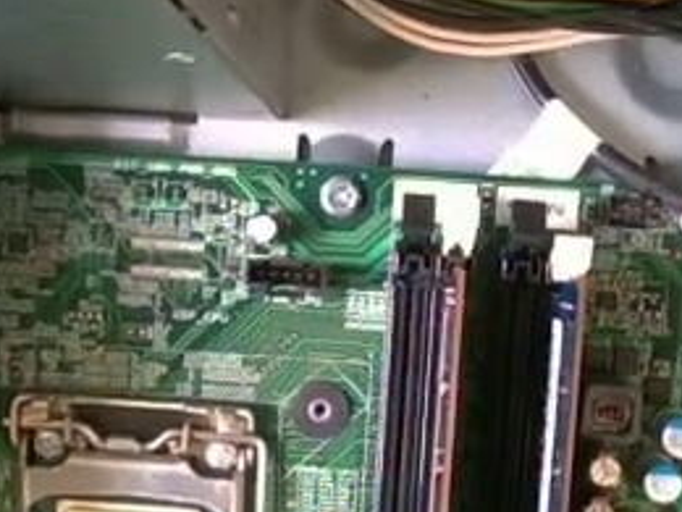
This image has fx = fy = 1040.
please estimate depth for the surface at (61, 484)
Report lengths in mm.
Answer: approx. 211 mm
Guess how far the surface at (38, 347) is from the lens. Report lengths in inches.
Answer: approx. 8.5 in
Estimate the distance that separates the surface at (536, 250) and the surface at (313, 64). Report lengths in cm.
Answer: approx. 6.3 cm
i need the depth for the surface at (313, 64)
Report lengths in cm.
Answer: approx. 22.1 cm
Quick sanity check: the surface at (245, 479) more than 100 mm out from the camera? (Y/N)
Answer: Y
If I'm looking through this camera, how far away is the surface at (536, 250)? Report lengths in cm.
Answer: approx. 19.4 cm
